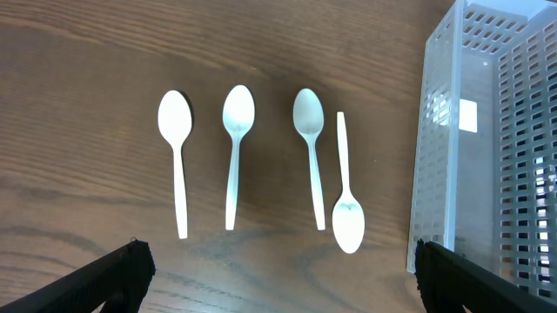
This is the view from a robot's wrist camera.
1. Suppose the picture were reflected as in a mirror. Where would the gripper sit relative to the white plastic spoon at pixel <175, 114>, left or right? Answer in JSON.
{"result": "left"}
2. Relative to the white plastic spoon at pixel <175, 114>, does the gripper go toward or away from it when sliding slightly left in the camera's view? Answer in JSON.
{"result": "toward"}
